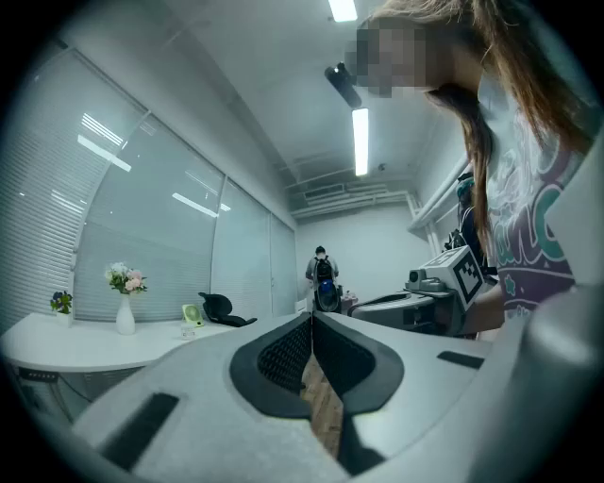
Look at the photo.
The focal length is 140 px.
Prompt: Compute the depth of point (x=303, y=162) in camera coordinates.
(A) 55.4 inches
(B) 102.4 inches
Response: B

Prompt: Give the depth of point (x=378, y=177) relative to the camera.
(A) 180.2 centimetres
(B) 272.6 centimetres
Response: B

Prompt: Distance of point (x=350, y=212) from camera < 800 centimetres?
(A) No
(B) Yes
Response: B

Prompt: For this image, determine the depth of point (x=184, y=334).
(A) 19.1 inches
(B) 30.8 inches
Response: A

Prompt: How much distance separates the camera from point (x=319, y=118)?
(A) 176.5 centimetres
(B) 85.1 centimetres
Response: A

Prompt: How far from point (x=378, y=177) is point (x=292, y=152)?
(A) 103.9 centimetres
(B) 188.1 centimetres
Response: B

